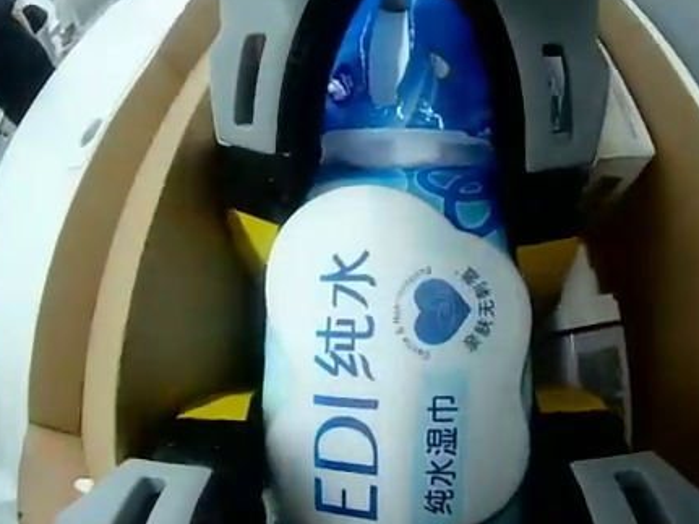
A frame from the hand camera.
depth from camera for the surface at 573,291
Answer:
approx. 10.5 centimeters
Work out how much farther the surface at 248,164 lies from the camera than the surface at 547,77 does.
Answer:
approx. 3.5 centimeters
camera to the surface at 231,137 distance pls
Answer:
approx. 9.3 centimeters
Depth-wise, which is further back, the surface at 373,0 or the surface at 208,309?
Answer:
the surface at 373,0
